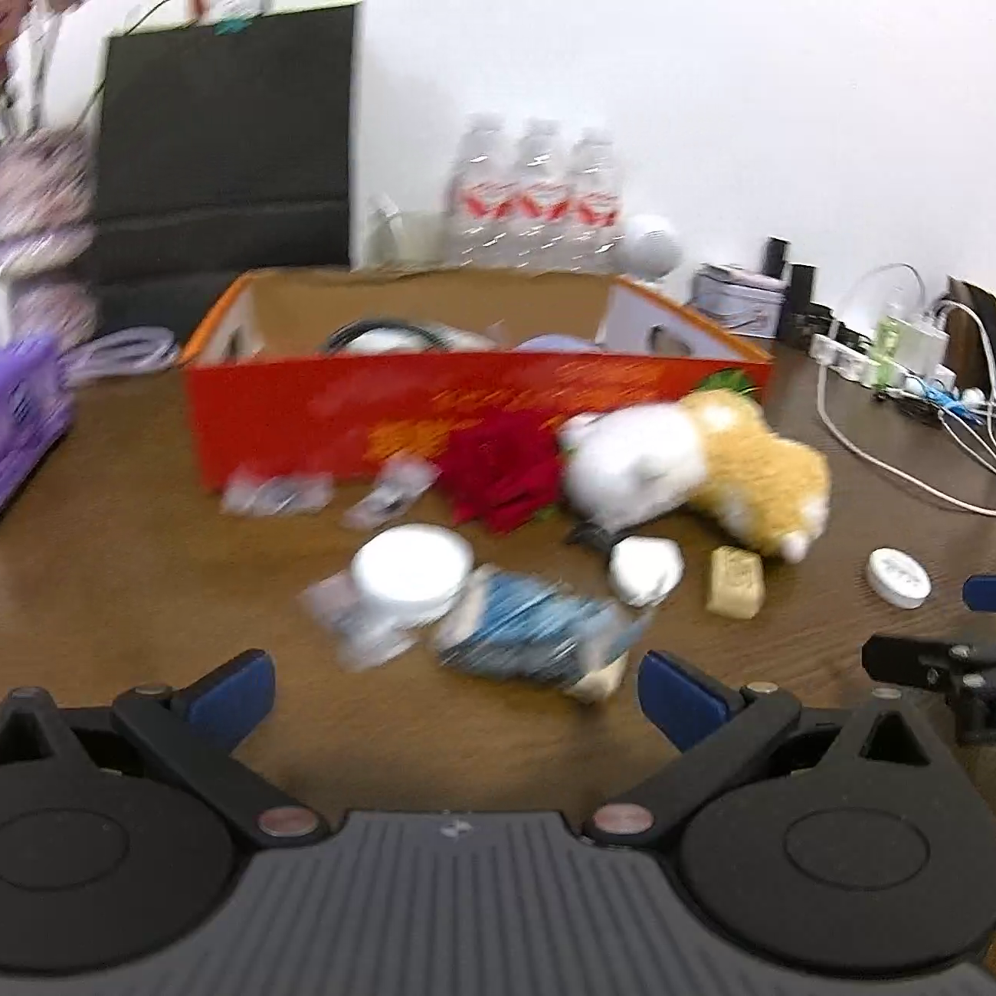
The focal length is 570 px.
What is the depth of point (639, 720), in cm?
17.8
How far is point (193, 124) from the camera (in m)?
0.39
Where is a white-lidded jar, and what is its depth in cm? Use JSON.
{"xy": [411, 575], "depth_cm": 21.2}
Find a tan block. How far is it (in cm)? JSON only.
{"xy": [737, 583], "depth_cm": 22.2}
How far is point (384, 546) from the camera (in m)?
0.22
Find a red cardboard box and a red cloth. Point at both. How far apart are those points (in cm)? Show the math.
Red cardboard box: pixel (384, 414), depth: about 26.8 cm
Red cloth: pixel (499, 468), depth: about 25.6 cm
Gap in the image plane: about 6.0 cm
Depth gap = 26.8 - 25.6 = 1.2 cm
Total distance = sqrt(gap in the image plane^2 + depth gap^2) = sqrt(6.0^2 + 1.2^2) = 6.1 cm
